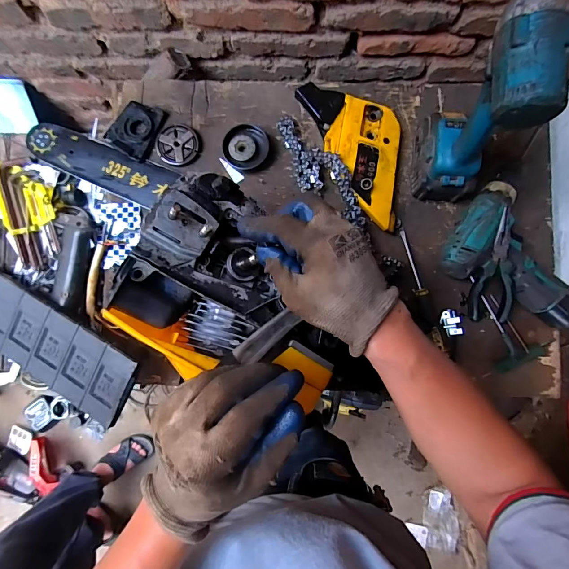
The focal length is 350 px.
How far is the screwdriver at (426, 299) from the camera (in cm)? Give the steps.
Edge pixels: (399, 228), (450, 355)
True size across the line of sight ≈ 19.7 cm
Apparent size = √((450 - 399)² + (355 - 228)²) = 137 px
Distance = focal length × true size / apparent size = 350 × 19.7 / 137 = 50.3 cm
